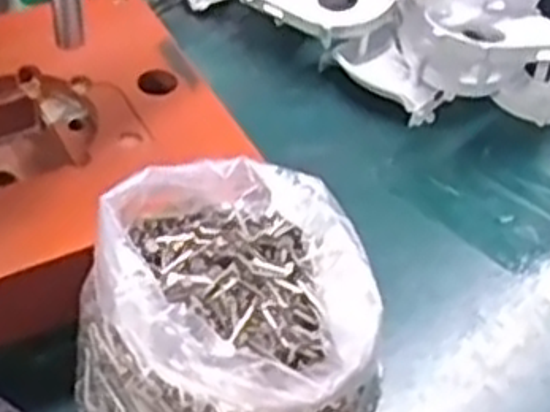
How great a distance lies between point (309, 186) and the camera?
38.4cm

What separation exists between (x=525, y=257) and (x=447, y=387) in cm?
8.8

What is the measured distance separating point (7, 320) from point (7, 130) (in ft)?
0.380

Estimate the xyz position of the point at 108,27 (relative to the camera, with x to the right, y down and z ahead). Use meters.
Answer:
(-0.076, -0.082, 0.467)

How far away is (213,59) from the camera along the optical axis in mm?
562

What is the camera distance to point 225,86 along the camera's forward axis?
0.555 m

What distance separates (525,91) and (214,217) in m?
0.240

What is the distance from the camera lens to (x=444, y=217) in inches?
19.63

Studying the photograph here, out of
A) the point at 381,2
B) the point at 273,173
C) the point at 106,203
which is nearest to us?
the point at 106,203

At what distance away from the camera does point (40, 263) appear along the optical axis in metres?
0.376

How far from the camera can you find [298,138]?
52.4 cm

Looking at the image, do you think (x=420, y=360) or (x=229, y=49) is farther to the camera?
(x=229, y=49)

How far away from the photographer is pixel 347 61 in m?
0.552

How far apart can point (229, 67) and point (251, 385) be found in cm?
28.7

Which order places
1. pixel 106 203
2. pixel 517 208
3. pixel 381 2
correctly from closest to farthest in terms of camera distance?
pixel 106 203, pixel 517 208, pixel 381 2

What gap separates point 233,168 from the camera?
38.7cm

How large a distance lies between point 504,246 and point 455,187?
0.043 m

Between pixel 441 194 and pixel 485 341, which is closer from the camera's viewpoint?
pixel 485 341

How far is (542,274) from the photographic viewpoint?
1.551ft

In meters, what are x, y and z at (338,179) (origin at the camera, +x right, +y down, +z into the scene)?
(0.032, -0.013, 0.506)

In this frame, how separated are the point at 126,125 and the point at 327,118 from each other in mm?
141

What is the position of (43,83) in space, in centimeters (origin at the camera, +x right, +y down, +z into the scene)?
(-10.2, -5.4, 44.6)

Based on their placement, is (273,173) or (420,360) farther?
(420,360)
